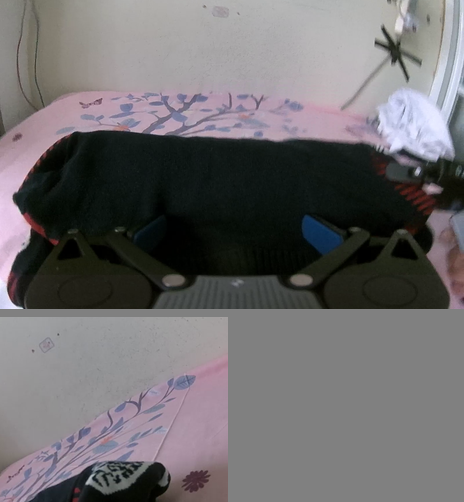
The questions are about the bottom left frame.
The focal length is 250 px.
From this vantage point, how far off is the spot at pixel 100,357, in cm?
50.3 centimetres
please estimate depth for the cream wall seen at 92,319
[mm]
468 millimetres
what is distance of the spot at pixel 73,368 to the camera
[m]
0.533 metres
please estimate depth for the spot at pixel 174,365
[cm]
46.6 centimetres
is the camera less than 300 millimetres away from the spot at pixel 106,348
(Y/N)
N
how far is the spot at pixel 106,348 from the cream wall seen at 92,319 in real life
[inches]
2.6 inches
